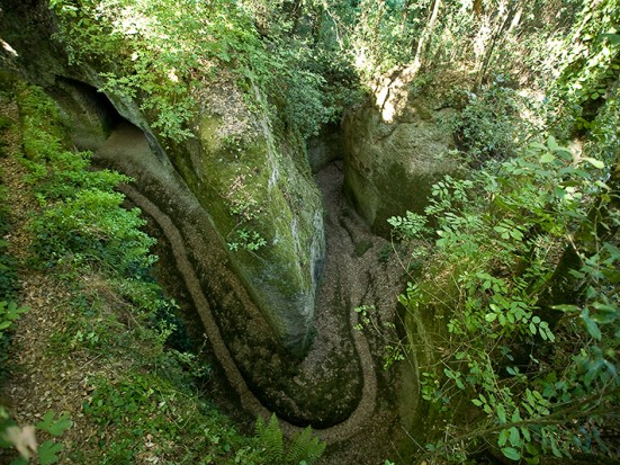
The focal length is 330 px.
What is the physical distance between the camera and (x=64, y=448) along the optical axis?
4359mm

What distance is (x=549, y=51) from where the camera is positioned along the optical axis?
6074 mm

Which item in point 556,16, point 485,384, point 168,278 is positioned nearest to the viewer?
point 485,384

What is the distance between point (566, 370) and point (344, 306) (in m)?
8.91

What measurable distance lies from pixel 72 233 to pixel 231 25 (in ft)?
17.8

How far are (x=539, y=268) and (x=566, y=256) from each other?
0.56 m

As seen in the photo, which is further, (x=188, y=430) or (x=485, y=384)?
(x=188, y=430)

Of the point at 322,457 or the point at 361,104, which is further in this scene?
the point at 361,104

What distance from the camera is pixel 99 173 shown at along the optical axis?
7.54m

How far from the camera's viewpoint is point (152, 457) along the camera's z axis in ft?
14.9

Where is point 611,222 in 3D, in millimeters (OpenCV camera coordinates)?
(2708, -91, 2998)

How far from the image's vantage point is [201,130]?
24.7 feet

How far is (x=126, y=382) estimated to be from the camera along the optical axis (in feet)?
16.7

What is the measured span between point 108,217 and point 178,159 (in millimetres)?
2424

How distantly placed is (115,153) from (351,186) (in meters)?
10.1

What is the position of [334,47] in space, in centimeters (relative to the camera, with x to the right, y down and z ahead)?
(106, -797, 1413)

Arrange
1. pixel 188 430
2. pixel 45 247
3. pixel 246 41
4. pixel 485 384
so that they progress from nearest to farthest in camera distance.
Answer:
pixel 485 384
pixel 188 430
pixel 45 247
pixel 246 41

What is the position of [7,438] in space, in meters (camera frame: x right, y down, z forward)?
(-1.17, 0.79, 1.23)

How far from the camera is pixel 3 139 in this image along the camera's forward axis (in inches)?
306

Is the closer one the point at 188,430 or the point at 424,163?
the point at 188,430

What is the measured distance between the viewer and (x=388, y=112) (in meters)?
12.7

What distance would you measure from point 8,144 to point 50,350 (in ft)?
18.8

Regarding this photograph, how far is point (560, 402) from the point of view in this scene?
9.29 ft
